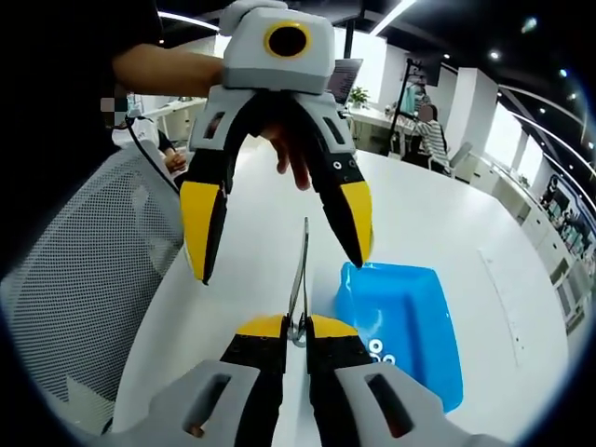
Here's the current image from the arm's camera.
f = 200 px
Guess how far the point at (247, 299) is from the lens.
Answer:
20.6 cm.
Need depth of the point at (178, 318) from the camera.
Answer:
17.1 cm.
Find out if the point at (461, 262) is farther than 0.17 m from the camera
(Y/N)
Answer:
Y.
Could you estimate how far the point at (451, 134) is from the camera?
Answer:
276.1 cm.
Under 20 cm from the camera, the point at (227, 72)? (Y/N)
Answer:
Y.
